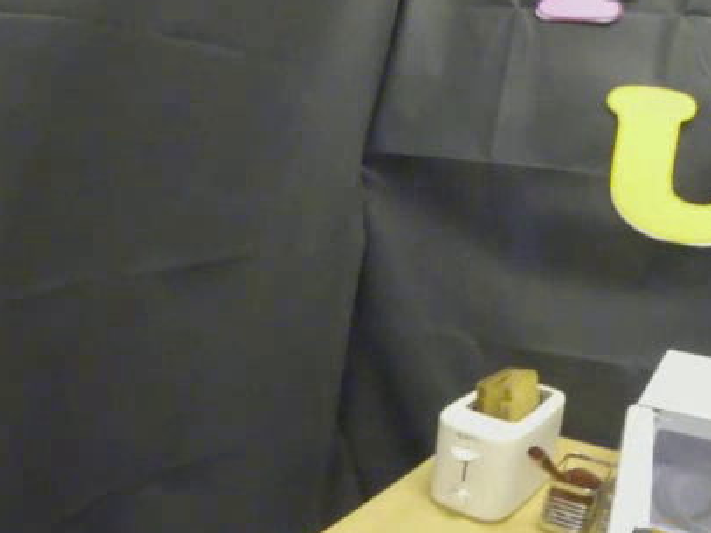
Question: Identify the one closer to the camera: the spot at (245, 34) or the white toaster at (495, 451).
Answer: That would be the white toaster at (495, 451).

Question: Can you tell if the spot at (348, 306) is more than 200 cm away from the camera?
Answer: no

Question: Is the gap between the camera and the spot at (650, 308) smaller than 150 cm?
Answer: yes

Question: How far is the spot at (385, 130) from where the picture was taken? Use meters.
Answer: Looks like 1.213 m.

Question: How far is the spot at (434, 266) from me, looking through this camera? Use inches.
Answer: Around 46.6 in.

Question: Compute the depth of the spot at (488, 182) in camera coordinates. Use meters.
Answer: Its depth is about 1.120 m.

